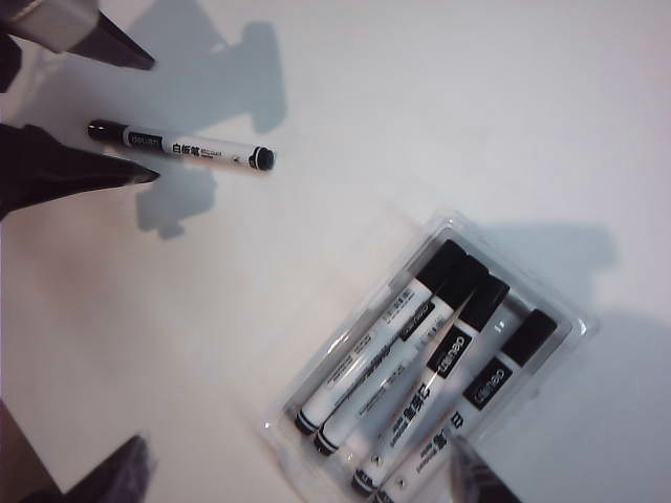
* **distance from camera to the boxed markers at (404, 356):** 27.6 cm.
* **depth gap the loose marker at (179, 148) vs the box at (505, 312):** 6.0 cm.
* **closest between pixel (207, 250) and pixel (88, 187):** Pixel (88, 187).
* **deeper of pixel (469, 169) and pixel (68, 85):** Pixel (68, 85).
